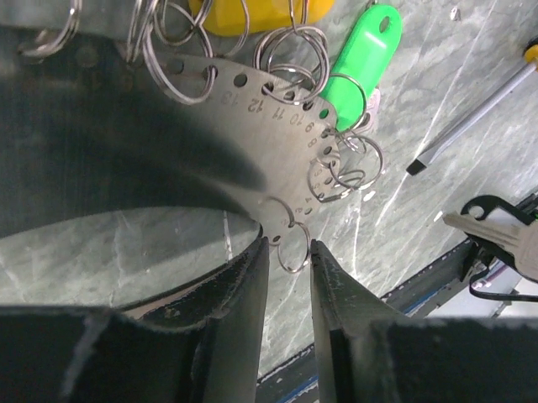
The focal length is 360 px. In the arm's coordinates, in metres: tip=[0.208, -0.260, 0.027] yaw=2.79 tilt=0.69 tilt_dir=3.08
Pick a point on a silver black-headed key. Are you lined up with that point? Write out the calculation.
Silver black-headed key: at (529, 244)
Spot straight below the gripper: (267, 224)
Offset right in the picture ≈ 0.074 m
Offset up in the picture ≈ 0.005 m (as if seen from straight overhead; perspective puts the point's pixel below the landing spot)
Picture right, in the arm's axes = (cos(yaw), sin(yaw)) = (cos(2.79), sin(2.79)) = (-0.939, 0.344)
Picture up, in the arm's axes = (-sin(yaw), cos(yaw)) = (-0.344, -0.939)
Move = offset right × picture right + offset up × picture up = 0.074 × (-0.939, 0.344) + 0.005 × (-0.344, -0.939) = (-0.071, 0.021) m
Goal = tip + move = (0.208, -0.260) + (-0.071, 0.021) = (0.137, -0.239) m
Length of the move = √((-0.071)² + 0.021²) = 0.074 m
Lined up (within 0.02 m)? 0.074 ≥ 0.02, so no
